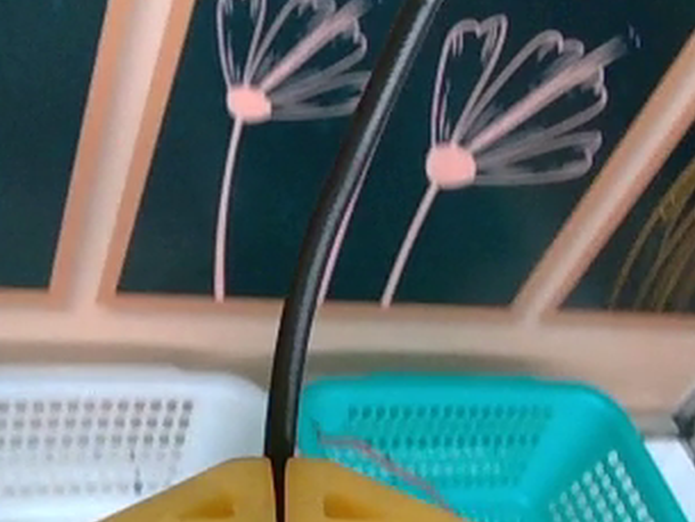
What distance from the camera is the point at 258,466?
0.296 feet

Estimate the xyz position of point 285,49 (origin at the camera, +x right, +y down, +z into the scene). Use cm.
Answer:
(-3.4, -11.5, 48.2)

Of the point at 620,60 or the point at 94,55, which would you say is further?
the point at 620,60

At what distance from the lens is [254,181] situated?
1.798 ft

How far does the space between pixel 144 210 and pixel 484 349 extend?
330 mm

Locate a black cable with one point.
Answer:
(381, 108)

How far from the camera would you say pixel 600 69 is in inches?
21.94

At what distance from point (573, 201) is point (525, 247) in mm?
49

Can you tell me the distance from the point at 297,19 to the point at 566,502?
0.432m

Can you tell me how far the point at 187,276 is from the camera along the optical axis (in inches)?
23.40

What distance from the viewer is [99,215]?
534 millimetres

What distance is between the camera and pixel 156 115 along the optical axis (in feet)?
1.610

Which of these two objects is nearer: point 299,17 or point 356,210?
point 299,17

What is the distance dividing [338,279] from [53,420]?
21.3 cm

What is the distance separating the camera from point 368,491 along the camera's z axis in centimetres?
8.7

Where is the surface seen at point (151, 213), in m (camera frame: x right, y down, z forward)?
(-0.120, -0.029, 0.544)

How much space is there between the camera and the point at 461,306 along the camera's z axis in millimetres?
701

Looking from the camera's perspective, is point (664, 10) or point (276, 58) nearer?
point (276, 58)
